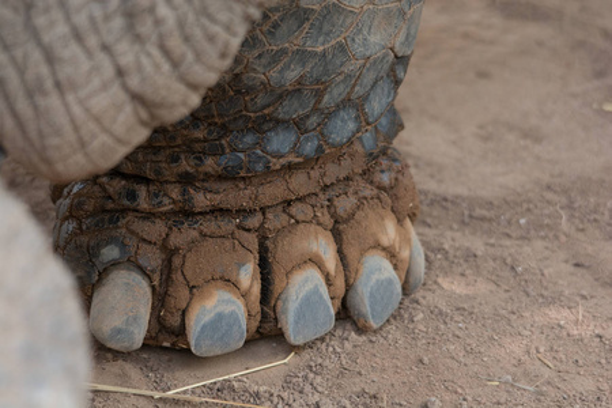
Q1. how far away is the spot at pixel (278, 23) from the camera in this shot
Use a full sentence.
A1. Seen from the camera, the spot at pixel (278, 23) lies at a depth of 16.7 in.

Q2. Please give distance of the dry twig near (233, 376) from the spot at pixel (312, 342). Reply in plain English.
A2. Straight-line distance, the dry twig near (233, 376) to the spot at pixel (312, 342): 1.5 in.

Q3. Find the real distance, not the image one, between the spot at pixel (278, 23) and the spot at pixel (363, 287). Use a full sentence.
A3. Taking depth into account, the spot at pixel (278, 23) and the spot at pixel (363, 287) are 4.7 in apart.

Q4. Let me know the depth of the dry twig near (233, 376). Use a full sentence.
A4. From the viewpoint of this photo, the dry twig near (233, 376) is 18.4 in away.

